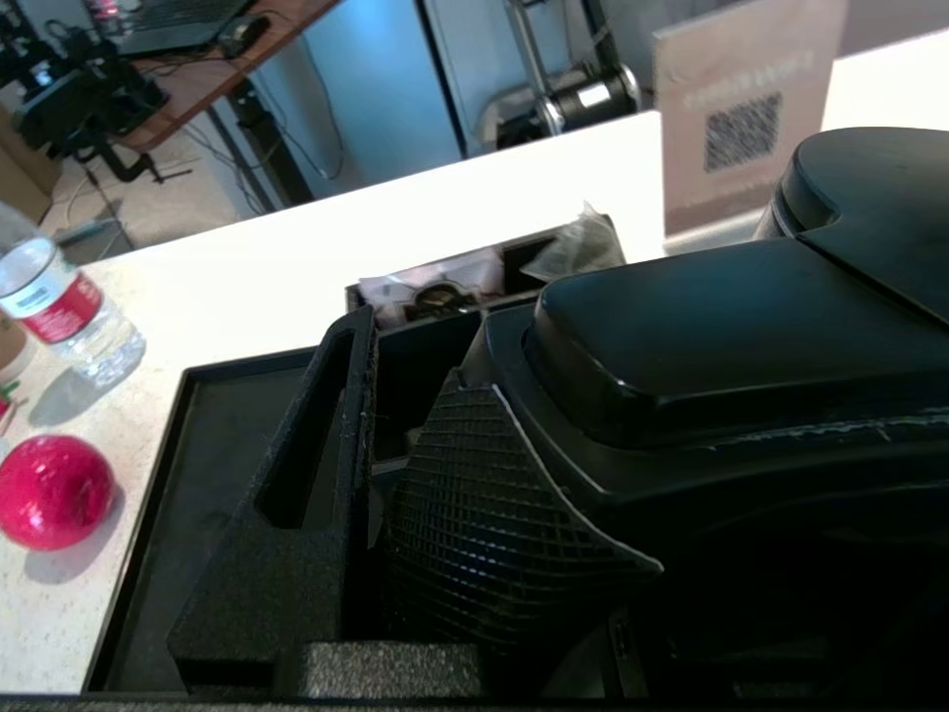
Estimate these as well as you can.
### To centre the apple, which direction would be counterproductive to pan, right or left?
right

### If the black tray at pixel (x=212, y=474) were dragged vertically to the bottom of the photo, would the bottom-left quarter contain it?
yes

